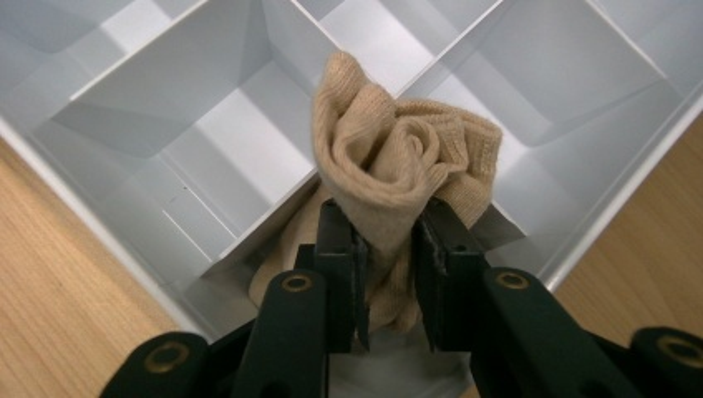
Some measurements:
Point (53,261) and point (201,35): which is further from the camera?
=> point (53,261)
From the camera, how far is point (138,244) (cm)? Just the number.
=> 8.3
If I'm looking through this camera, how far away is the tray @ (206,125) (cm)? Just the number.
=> 15.9
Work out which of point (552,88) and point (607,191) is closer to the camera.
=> point (607,191)
